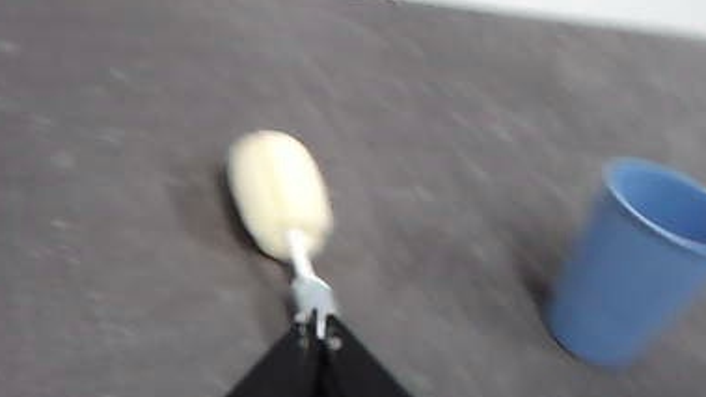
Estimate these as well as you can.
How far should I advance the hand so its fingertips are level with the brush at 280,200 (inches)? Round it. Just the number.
13
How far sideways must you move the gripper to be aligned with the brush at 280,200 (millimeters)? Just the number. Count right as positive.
-21
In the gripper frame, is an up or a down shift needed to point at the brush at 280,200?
down
